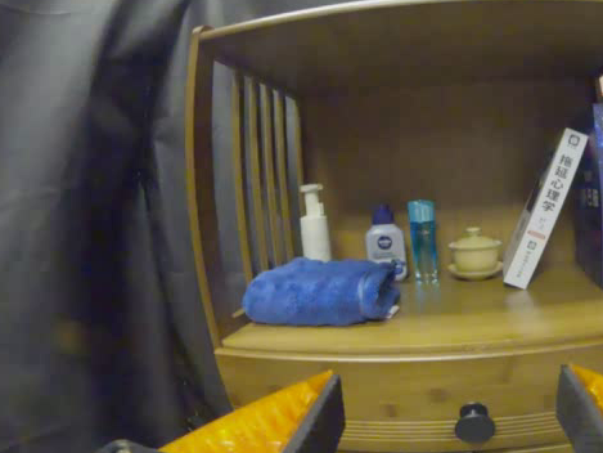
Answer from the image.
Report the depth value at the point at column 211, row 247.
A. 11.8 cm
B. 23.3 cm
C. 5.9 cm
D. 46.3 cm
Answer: D
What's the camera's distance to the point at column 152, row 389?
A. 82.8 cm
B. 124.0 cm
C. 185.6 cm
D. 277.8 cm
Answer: A
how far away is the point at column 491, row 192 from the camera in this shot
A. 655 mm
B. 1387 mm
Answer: A
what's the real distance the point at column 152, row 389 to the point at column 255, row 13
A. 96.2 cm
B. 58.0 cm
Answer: A
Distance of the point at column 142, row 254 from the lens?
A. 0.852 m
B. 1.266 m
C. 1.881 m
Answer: A
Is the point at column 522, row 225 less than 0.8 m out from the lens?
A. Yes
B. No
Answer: A
